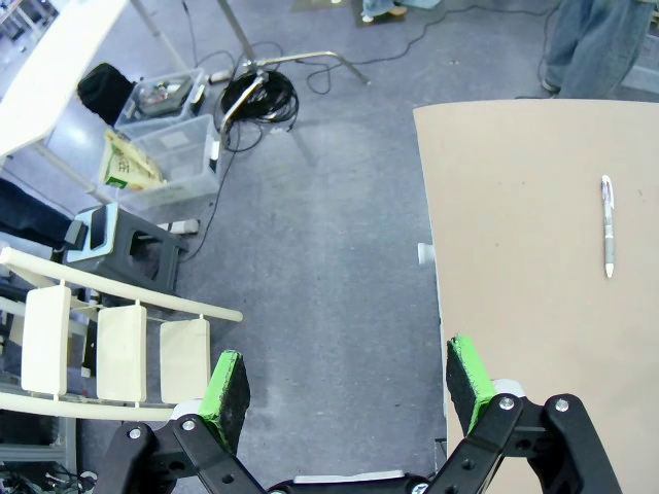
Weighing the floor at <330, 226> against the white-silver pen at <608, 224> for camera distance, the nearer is the white-silver pen.
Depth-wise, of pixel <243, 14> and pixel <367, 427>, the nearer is pixel <367, 427>.
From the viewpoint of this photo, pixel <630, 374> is 32 centimetres away.
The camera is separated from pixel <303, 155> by 161 centimetres.
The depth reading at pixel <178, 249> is 160 centimetres.
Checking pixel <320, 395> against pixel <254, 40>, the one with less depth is pixel <320, 395>.
